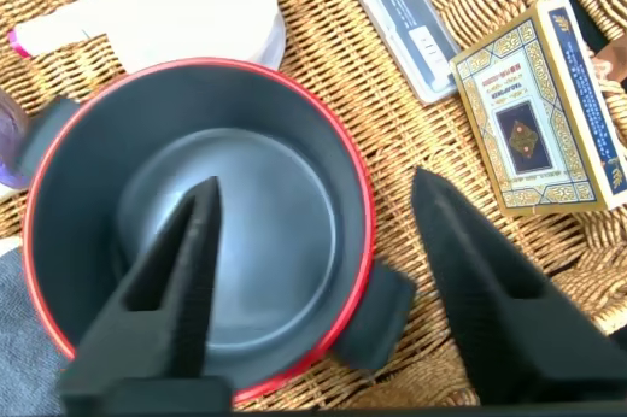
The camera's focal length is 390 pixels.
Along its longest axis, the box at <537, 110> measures 3.7 in.
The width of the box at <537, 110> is 2.5 in.
